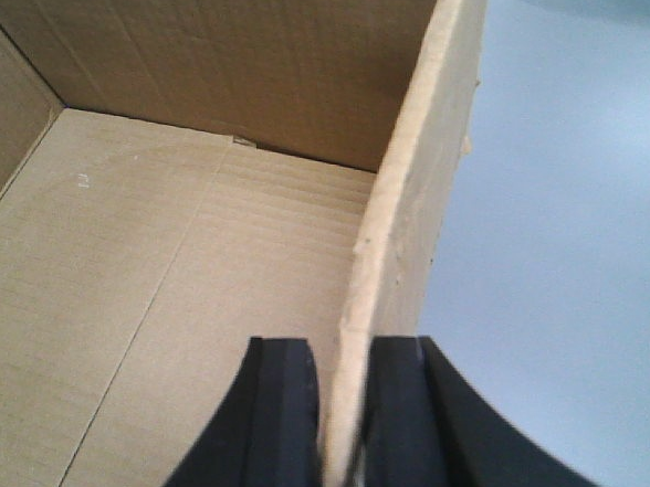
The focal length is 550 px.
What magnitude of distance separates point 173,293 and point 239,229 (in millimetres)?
53

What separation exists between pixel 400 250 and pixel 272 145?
0.248m

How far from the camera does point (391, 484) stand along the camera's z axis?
74mm

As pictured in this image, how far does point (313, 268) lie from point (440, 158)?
0.499ft

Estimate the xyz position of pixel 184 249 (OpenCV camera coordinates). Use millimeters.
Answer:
(-85, 3, 331)

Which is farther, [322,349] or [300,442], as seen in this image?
[322,349]

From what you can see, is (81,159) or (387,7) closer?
(387,7)

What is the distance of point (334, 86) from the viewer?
0.929 feet

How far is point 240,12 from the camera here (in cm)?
25.7

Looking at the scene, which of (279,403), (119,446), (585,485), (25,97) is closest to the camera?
(585,485)

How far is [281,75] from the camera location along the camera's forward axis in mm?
290

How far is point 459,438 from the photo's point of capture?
2.91 inches

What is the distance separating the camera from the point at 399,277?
133mm

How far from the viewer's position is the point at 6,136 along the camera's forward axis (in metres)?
0.360

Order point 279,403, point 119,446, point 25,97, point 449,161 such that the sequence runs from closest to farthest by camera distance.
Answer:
1. point 279,403
2. point 449,161
3. point 119,446
4. point 25,97

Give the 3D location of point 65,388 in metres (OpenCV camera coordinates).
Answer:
(-0.139, 0.077, 0.301)

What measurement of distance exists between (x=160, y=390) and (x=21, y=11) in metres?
0.227

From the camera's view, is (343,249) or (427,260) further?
(343,249)

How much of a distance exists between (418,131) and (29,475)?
0.907 feet

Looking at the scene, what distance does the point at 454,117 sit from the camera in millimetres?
193

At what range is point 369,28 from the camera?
0.780 ft

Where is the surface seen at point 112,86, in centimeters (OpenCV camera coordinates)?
(-13.8, -10.2, 35.6)
